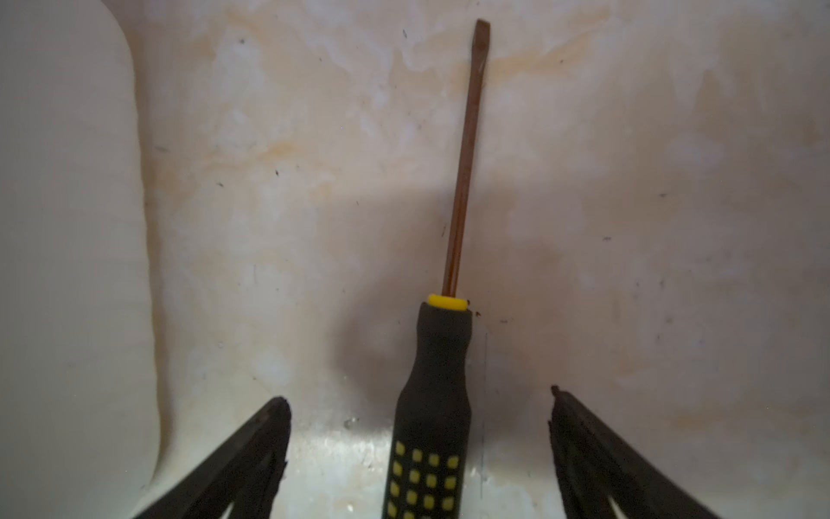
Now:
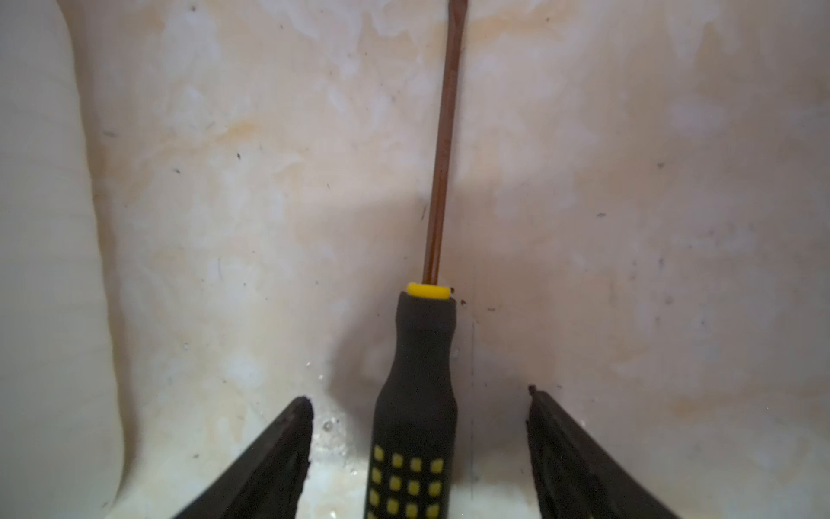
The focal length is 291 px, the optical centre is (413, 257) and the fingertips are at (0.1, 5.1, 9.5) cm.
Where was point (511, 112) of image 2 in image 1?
[526, 142]
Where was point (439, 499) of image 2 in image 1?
[454, 492]
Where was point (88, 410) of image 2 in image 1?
[129, 401]
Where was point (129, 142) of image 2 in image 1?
[178, 157]
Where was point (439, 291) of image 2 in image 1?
[457, 303]
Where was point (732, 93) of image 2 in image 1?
[730, 133]
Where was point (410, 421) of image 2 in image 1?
[429, 420]
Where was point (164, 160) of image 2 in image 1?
[208, 174]
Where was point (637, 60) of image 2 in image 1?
[643, 100]
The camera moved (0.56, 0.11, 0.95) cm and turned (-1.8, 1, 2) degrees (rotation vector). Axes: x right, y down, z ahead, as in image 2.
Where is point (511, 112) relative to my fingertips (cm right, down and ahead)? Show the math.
In image 1: (526, 142)
Lens distortion: small
Without the rotation = (526, 142) rotated by (1.8, -1, -2) degrees = (517, 128)
Shift in y = 128 - 112 = 16 px
Pixels from centre = 128 - 257 = -129 px
Depth = (focal length * move down - pixels from centre * move ahead) / shift = (291 * 0.11 - (-129) * 0.95) / 16 = (32.01 - (-122.55)) / 16 = 154.56 / 16 = 9.7 cm
Right of the camera: about 3.3 cm
Down from the camera: about -4.5 cm
From the fingertips = (right, down, depth) - fingertips = (3.3, -4.5, 9.7) - (0.1, 5.1, 9.5) = (3.2, -9.6, 0.2) cm
Is that point where the fingertips would close? no
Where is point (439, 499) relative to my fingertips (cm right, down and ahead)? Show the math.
In image 1: (454, 492)
Lens distortion: small
Without the rotation = (454, 492) rotated by (1.8, -1, -2) degrees = (456, 475)
Shift in y = 475 - 499 = -24 px
Pixels from centre = 475 - 257 = 218 px
Depth = (focal length * move down - pixels from centre * move ahead) / shift = (291 * 0.11 - 218 * 0.95) / (-24) = (32.01 - 207.1) / (-24) = -175.09 / (-24) = 7.3 cm
Right of the camera: about 0.7 cm
Down from the camera: about 5.7 cm
From the fingertips = (right, down, depth) - fingertips = (0.7, 5.7, 7.3) - (0.1, 5.1, 9.5) = (0.6, 0.6, -2.2) cm
Is that point where the fingertips would close? yes
